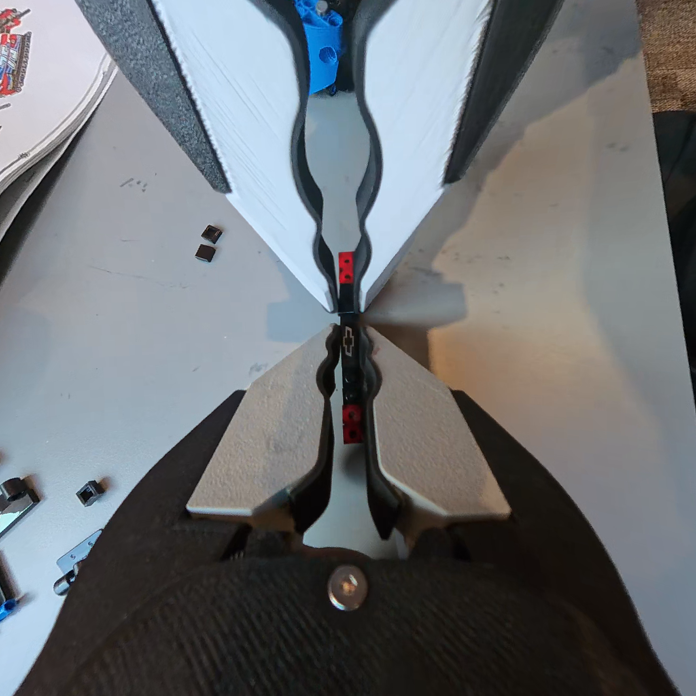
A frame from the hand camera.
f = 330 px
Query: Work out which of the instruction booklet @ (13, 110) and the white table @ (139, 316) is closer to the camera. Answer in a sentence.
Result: Pretty sure it's the white table.
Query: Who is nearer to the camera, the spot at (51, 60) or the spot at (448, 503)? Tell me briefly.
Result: The spot at (448, 503), it seems.
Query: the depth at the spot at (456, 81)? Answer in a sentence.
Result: It's roughly 7.4 cm from the lens.
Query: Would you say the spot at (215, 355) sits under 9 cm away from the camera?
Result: nope
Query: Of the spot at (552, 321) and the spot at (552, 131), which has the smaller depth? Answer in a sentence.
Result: It's the spot at (552, 321).
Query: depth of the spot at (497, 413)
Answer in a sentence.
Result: That's 13.8 cm.
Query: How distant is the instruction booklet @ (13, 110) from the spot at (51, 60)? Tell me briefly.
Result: Approximately 4.8 cm.
